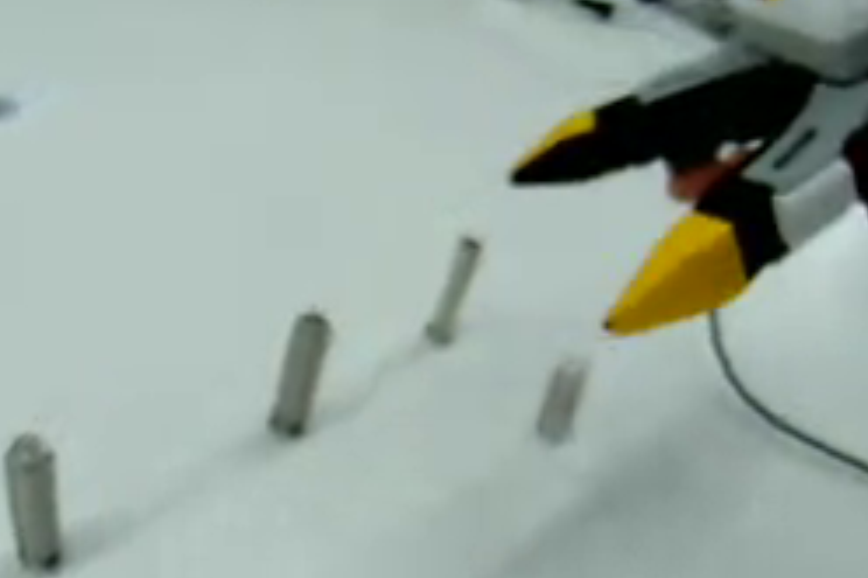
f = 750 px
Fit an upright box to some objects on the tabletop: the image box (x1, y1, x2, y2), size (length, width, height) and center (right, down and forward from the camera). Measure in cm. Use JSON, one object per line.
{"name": "metal cylinder", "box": [4, 434, 63, 571], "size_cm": [1.5, 1.0, 5.7], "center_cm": [-11.9, 7.1, 19.6]}
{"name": "metal cylinder", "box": [270, 312, 332, 438], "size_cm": [1.5, 0.5, 5.6], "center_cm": [-5.1, 3.7, 28.1]}

